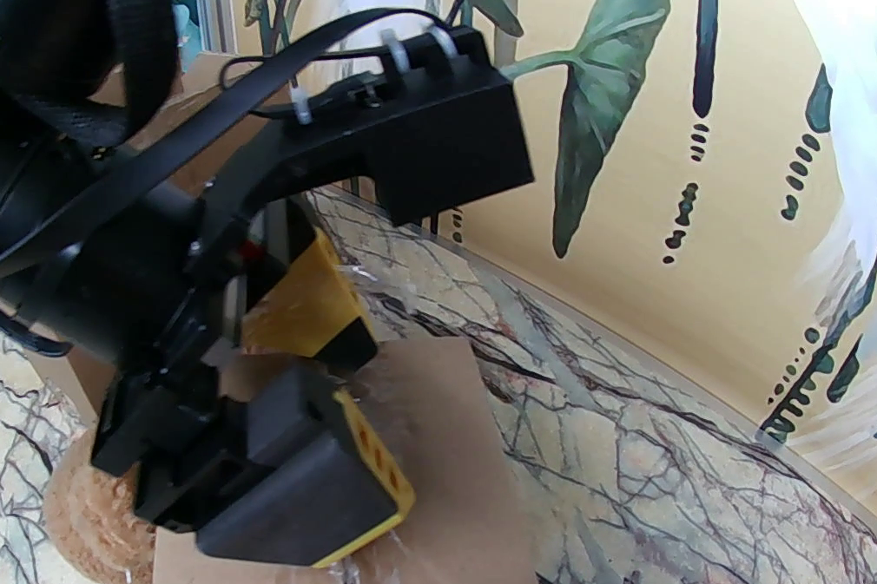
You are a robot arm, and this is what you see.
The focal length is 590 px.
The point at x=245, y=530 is 211 mm above the counter.
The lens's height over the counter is 350 mm.
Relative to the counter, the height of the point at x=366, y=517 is 208 mm.
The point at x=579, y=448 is 0 mm above the counter.
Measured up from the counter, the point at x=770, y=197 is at 187 mm.
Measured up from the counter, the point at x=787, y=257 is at 149 mm.
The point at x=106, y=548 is 132 mm above the counter.
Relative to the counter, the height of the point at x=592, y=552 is 0 mm.
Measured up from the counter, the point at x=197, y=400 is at 242 mm.
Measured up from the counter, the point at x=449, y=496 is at 169 mm.
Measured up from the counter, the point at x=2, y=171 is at 301 mm.
